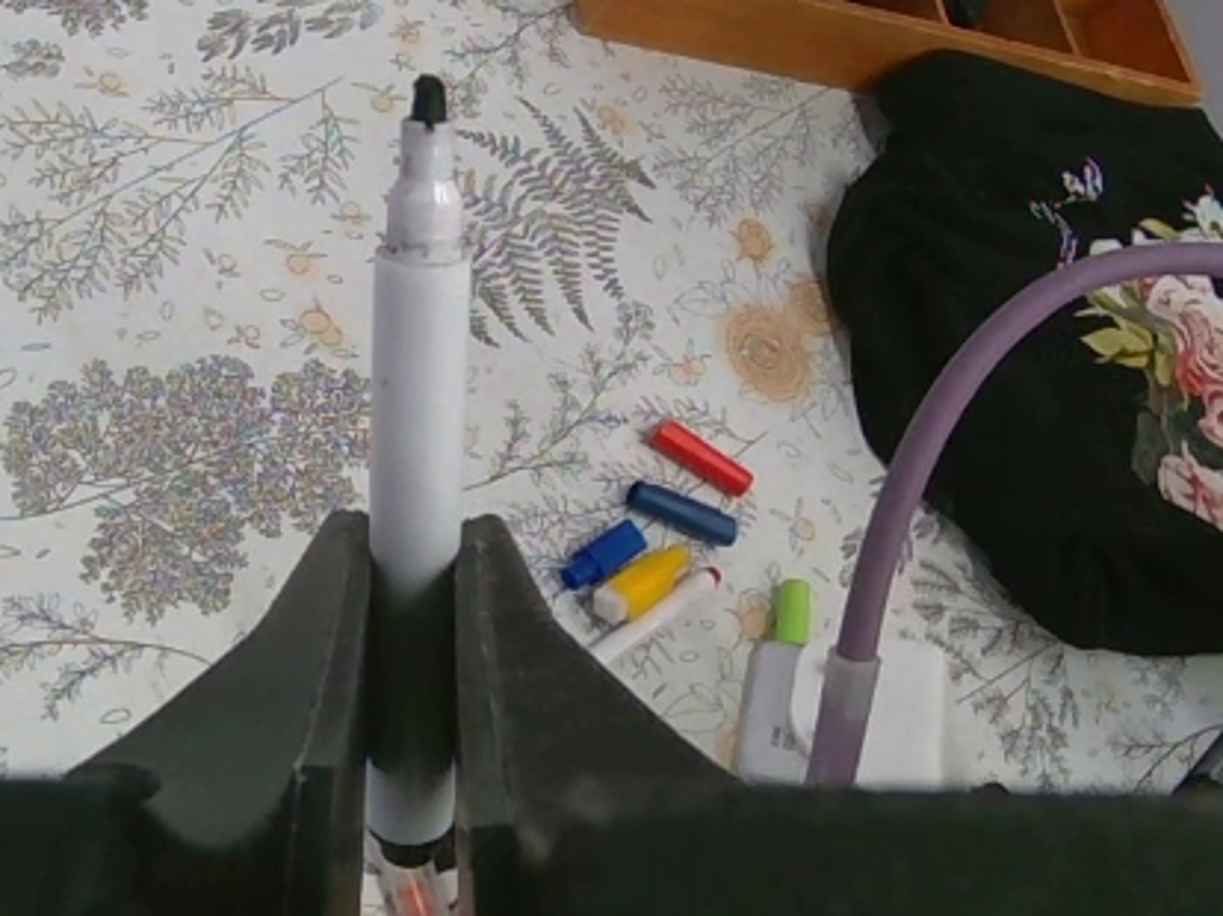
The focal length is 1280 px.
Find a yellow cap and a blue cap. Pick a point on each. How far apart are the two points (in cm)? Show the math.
Yellow cap: pixel (627, 595), depth ~ 43.5 cm
Blue cap: pixel (704, 521), depth ~ 46.6 cm
Offset in the image plane ~ 3.9 cm
Depth offset = 46.6 - 43.5 = 3.1 cm
Total distance = sqrt(offset in the image plane**2 + depth offset**2) = sqrt(3.9**2 + 3.1**2) = 5.0 cm
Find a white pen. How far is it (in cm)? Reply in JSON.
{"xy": [418, 270], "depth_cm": 11.4}
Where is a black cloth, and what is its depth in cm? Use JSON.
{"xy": [1147, 483], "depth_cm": 54.0}
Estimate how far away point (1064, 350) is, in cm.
54.0
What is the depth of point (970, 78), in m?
0.594
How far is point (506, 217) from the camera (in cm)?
50.8
